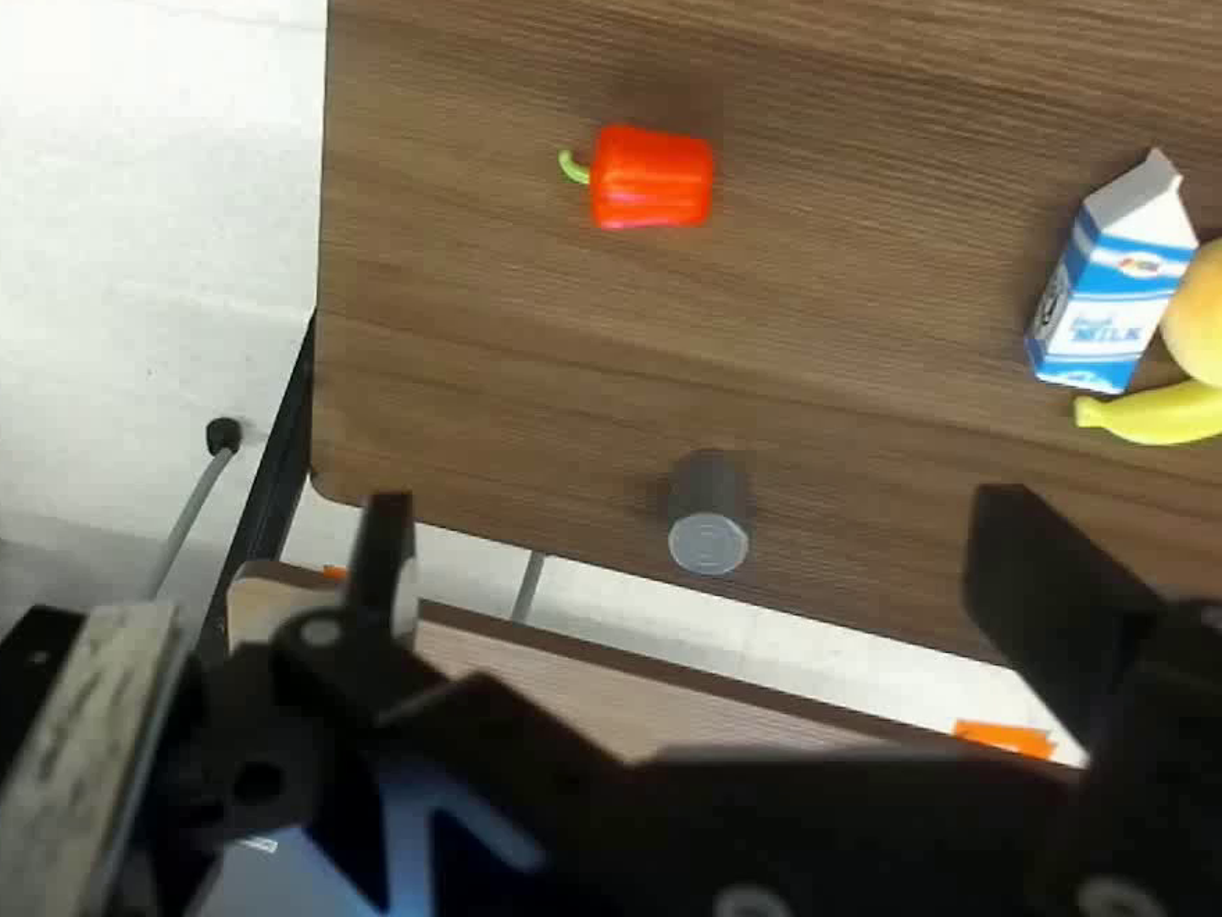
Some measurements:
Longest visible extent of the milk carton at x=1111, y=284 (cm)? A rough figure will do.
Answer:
Maybe 10 cm.
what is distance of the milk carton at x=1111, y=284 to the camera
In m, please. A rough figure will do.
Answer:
The camera is 0.44 m from the milk carton at x=1111, y=284.
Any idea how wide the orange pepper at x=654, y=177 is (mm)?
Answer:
Approximately 47 mm.
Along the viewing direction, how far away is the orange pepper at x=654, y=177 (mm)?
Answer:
471 mm or so.
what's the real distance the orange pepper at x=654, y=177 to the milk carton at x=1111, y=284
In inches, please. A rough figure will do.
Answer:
About 8 in.
